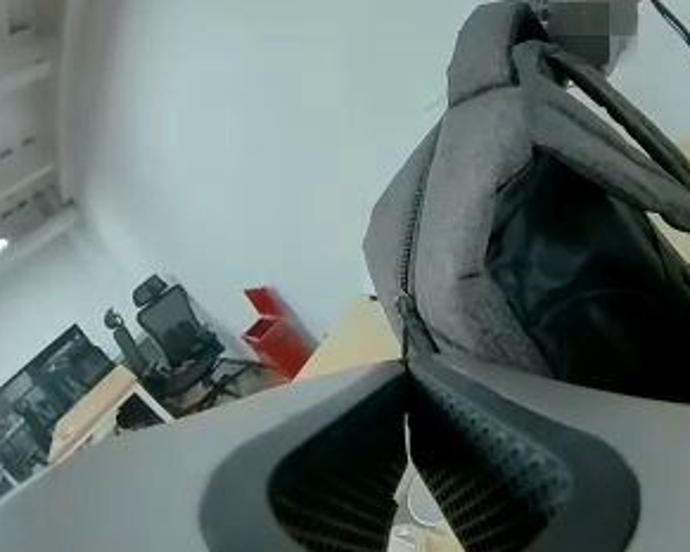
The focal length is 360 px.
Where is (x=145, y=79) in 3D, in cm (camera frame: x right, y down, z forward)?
(-102.8, -90.2, 151.4)

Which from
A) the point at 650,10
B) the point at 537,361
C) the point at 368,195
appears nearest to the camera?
the point at 537,361

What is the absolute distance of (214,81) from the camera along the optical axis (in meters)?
1.265

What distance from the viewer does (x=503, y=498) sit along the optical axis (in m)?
0.078

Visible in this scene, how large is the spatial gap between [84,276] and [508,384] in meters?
5.335

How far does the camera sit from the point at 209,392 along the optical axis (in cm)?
304.1

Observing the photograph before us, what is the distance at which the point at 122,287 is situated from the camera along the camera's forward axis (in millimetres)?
4415

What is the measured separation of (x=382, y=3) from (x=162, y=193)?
1847 millimetres

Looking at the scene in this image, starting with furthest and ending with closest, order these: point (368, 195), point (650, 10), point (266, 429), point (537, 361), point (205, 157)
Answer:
point (205, 157), point (368, 195), point (650, 10), point (537, 361), point (266, 429)

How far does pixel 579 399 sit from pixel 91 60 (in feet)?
8.565

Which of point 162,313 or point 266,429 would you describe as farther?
point 162,313

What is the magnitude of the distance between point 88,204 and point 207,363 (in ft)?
6.705

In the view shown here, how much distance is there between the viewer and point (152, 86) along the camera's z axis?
1513 mm

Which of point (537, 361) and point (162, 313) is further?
point (162, 313)

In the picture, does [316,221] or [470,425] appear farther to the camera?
[316,221]

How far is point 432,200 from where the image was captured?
0.424 ft

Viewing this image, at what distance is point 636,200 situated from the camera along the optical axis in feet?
0.328

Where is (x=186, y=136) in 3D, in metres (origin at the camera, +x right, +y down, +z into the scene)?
(-0.788, -0.634, 1.600)

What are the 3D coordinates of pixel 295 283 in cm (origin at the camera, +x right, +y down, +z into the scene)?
(-25.4, 3.9, 187.7)

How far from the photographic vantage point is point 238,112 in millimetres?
1302

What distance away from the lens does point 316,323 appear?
2037mm

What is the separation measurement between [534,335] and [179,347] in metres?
3.297

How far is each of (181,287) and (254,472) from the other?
127.57 inches
